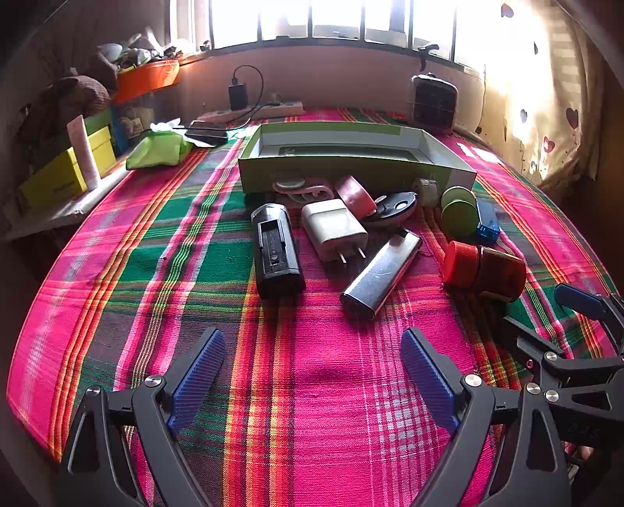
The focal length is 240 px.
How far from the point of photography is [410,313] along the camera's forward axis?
12.7 centimetres

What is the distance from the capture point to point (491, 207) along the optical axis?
18.8 centimetres

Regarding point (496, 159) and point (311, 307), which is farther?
point (496, 159)

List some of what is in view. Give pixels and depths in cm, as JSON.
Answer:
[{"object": "green box", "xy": [351, 171], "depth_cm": 19.9}]

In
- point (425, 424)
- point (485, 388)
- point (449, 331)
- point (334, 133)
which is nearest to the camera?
point (485, 388)

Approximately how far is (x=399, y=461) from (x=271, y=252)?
127 mm

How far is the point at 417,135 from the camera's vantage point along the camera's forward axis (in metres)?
0.30

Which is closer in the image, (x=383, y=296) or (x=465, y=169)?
(x=383, y=296)

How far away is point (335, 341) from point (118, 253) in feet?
0.65

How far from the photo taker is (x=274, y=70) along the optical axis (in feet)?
1.60

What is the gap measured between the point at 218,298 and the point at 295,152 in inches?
8.96

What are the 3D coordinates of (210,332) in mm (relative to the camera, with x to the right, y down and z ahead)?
(-48, 32, 104)

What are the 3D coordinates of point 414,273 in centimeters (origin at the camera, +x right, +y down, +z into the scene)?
(6.8, 0.6, 14.8)

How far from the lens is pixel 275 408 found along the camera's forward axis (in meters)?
0.09

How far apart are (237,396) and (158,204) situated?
219 millimetres

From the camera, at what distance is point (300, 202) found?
19.5cm

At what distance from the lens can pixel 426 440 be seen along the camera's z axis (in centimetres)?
7.8

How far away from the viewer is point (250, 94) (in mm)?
534
